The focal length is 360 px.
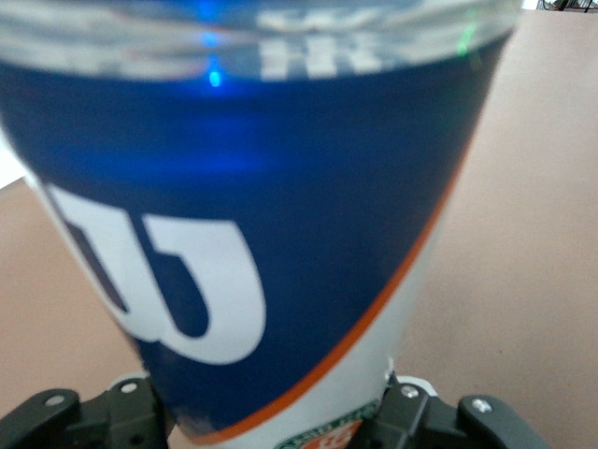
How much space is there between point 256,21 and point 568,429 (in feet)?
0.825

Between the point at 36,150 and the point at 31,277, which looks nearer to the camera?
the point at 36,150

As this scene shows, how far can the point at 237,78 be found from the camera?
6.3 centimetres

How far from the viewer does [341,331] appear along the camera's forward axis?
0.203 feet

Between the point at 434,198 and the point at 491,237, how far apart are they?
0.140 m

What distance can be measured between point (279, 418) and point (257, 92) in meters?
0.056

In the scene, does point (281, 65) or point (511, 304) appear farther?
point (511, 304)

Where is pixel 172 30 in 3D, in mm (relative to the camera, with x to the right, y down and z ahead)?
(-26, -39, 71)

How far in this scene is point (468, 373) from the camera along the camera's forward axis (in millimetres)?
223

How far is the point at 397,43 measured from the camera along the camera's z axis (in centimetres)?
12.9

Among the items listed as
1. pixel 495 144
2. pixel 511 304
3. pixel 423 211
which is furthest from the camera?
pixel 495 144

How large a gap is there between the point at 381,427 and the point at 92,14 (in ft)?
0.375

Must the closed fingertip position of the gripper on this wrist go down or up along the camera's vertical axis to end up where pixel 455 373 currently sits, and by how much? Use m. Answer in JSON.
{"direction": "down", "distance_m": 0.028}

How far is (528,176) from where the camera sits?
1.221 feet

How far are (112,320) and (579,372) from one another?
303 mm

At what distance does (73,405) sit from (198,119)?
0.103 metres

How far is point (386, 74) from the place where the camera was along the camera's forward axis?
0.115m

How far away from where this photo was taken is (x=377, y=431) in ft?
0.300

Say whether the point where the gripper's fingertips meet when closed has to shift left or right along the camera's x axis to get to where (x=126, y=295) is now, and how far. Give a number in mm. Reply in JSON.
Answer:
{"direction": "left", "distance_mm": 16}

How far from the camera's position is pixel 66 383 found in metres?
0.223

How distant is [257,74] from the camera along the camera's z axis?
0.065m

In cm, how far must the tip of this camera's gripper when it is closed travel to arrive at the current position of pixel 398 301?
6.3

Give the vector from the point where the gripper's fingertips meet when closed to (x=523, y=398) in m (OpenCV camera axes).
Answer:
(0.141, 0.037, 0.047)

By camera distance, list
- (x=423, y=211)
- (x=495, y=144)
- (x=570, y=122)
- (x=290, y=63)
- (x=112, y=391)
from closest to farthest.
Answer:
(x=290, y=63), (x=112, y=391), (x=423, y=211), (x=495, y=144), (x=570, y=122)

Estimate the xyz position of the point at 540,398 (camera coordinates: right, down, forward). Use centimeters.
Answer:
(14.0, 9.9, 21.1)

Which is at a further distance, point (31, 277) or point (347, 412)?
point (31, 277)

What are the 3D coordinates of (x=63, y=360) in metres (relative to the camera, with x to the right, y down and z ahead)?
(-0.156, 0.086, 0.234)
